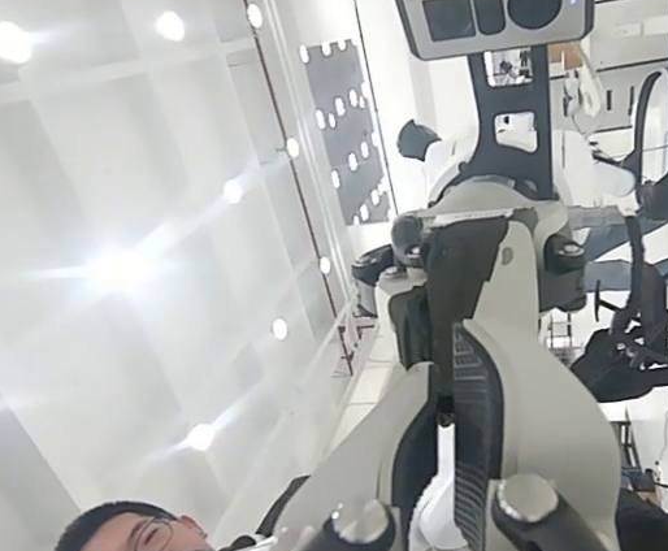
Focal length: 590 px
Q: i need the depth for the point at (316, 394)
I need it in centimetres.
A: 655.6 cm
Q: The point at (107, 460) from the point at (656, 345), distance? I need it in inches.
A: 149.2 in
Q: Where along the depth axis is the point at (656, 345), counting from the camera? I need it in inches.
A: 95.2 in
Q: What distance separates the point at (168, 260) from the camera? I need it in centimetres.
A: 517.4 cm
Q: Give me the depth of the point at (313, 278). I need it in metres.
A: 7.008 m
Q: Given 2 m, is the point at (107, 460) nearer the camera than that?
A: No
